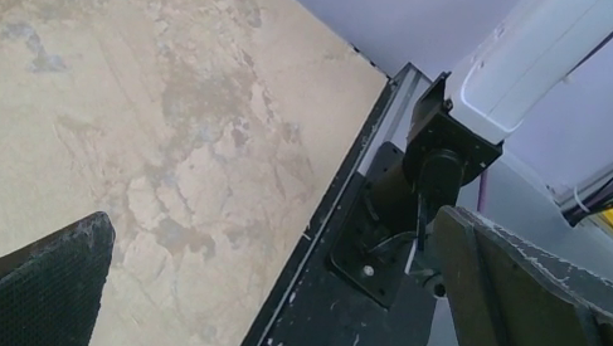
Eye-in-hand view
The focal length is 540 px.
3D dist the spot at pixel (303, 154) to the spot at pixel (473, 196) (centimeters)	24
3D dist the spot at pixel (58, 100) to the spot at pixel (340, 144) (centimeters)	28
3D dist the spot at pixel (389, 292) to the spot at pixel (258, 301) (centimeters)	12
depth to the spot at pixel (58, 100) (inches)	16
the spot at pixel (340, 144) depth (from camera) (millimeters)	574
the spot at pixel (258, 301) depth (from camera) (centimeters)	41
